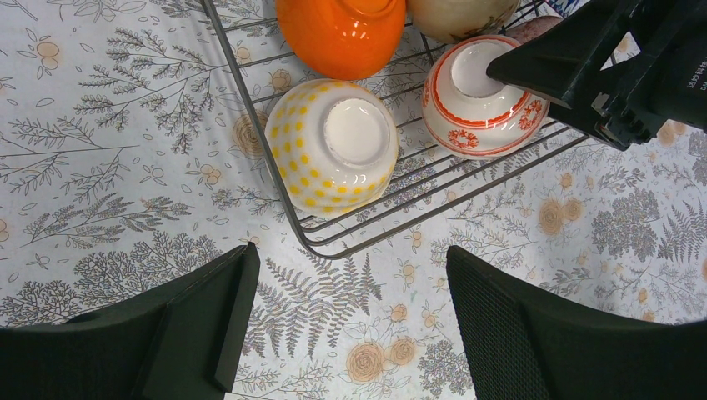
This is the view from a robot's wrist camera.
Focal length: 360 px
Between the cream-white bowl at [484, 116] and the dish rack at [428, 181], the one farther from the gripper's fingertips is the dish rack.
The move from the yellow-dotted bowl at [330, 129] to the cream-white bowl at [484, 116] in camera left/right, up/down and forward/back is 4.8 inches right, 0.7 inches up and 1.1 inches forward.
